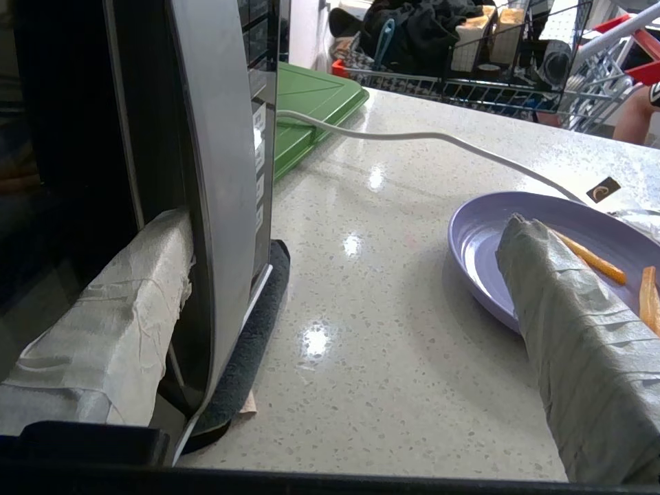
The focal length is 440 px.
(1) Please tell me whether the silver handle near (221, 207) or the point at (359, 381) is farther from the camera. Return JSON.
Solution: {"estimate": "point at (359, 381)"}
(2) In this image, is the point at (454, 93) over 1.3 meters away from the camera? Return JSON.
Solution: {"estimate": false}
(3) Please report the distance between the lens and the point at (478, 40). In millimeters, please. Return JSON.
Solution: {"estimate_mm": 954}
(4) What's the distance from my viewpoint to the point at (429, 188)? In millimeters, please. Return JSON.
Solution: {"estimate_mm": 478}
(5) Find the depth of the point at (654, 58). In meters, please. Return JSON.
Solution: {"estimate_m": 0.951}
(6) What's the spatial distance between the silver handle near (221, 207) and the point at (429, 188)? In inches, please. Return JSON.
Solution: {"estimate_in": 15.1}
